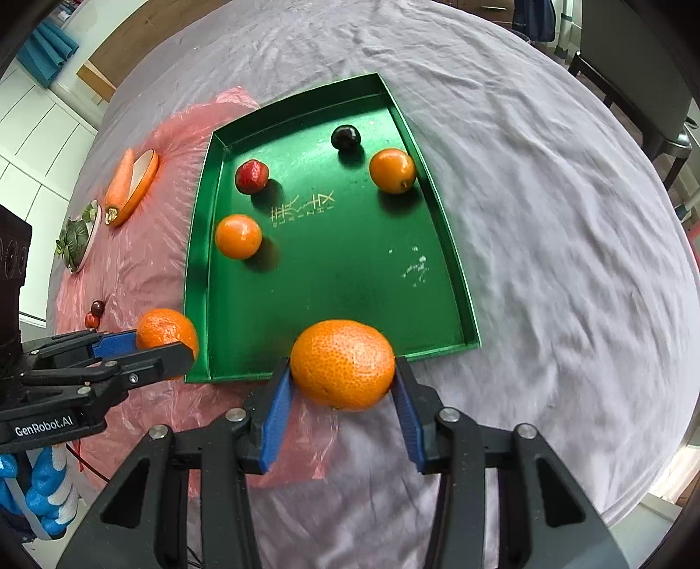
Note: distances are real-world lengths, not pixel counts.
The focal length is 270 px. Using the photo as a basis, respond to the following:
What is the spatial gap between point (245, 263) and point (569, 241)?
277 millimetres

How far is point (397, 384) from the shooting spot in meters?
0.10

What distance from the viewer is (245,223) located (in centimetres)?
20.8

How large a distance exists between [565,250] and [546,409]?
0.12 metres

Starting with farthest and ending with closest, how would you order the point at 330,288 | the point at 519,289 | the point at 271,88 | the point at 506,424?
the point at 271,88 → the point at 330,288 → the point at 519,289 → the point at 506,424

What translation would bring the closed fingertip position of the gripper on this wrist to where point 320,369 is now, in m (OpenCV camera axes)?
(-0.009, -0.007, -0.029)

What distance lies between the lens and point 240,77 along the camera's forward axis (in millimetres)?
373

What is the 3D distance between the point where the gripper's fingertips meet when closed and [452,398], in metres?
0.08

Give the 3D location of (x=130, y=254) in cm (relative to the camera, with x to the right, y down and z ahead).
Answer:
(-31.0, -5.6, 30.0)

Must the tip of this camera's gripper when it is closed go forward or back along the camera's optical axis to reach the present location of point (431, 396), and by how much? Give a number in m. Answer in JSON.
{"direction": "back", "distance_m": 0.041}

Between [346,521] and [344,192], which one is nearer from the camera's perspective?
[346,521]

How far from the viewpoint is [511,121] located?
18.6 cm

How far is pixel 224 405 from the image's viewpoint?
0.658 ft

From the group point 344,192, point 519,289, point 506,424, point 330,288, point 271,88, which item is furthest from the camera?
point 271,88

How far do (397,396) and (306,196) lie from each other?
19.5 centimetres

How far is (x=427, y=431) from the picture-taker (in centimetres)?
7.1

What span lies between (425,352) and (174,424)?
230 mm

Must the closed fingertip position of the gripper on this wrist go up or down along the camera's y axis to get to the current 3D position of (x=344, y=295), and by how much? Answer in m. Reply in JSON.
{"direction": "up", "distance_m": 0.035}

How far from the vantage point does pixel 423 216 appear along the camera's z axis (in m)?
0.20

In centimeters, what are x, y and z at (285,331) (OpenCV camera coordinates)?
(-4.5, 3.0, 20.6)

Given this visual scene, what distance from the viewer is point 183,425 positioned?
7.69 inches

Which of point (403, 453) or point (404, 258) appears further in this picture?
point (404, 258)

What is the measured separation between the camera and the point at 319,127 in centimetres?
26.0

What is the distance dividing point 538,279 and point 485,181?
0.09 meters

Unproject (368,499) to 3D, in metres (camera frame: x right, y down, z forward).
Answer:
(0.018, 0.144, 0.148)

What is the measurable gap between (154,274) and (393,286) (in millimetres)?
274

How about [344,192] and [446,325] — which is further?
[344,192]
